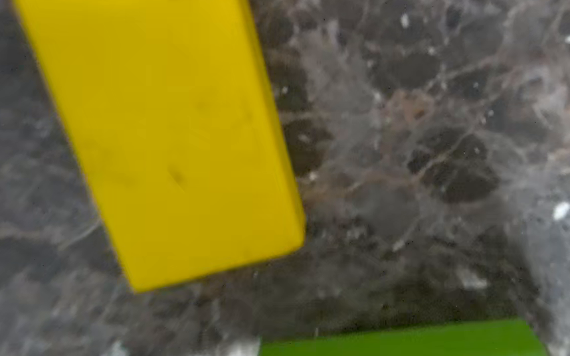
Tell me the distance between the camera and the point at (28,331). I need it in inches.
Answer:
4.0 inches
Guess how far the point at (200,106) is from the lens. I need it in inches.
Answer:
2.9 inches
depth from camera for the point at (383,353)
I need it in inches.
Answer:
3.3 inches
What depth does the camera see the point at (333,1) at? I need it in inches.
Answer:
3.2 inches
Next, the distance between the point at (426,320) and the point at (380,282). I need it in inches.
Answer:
0.6 inches
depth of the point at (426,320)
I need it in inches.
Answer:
3.7 inches
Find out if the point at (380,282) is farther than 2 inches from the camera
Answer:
yes
